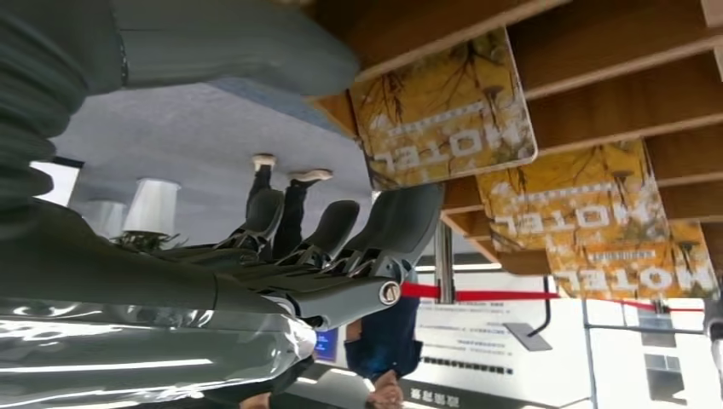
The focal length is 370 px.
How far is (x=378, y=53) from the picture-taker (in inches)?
4.78

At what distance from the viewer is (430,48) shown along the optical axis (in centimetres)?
11.3

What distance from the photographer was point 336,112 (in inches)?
5.49

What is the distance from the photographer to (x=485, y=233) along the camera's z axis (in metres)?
0.182
